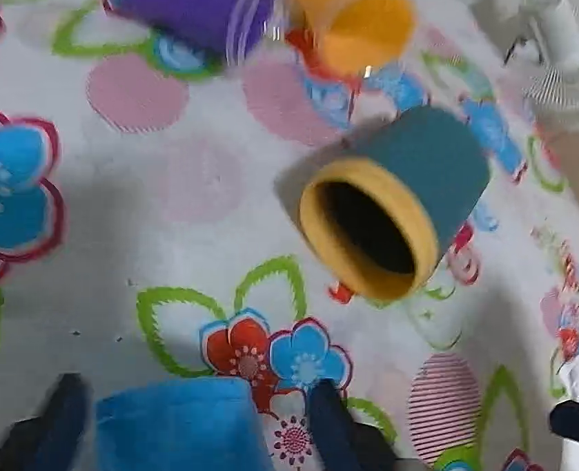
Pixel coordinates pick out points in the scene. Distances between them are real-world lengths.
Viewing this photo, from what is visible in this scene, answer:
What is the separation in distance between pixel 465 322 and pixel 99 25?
275 millimetres

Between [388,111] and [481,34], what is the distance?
0.276 m

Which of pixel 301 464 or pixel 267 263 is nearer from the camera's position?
pixel 301 464

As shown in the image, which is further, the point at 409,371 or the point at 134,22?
the point at 134,22

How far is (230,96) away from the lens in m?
0.225

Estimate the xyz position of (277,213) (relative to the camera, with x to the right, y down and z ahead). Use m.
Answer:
(-0.006, -0.011, 0.206)

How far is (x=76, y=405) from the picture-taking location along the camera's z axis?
9.5cm

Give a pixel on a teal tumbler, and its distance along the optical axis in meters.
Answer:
(398,196), 0.162 meters

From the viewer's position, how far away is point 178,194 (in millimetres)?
188

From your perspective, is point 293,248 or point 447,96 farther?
point 447,96

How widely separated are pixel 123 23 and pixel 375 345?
0.749ft

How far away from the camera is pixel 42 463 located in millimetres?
70

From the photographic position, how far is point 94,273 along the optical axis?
159 mm

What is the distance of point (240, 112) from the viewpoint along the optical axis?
0.222 metres

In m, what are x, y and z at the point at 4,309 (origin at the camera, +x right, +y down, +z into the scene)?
(-0.110, 0.028, 0.137)

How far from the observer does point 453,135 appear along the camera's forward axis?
0.208 metres

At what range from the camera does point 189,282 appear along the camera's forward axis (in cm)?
17.4

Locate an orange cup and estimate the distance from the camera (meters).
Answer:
[356,18], 0.268 meters

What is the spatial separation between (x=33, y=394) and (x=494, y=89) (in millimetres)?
440
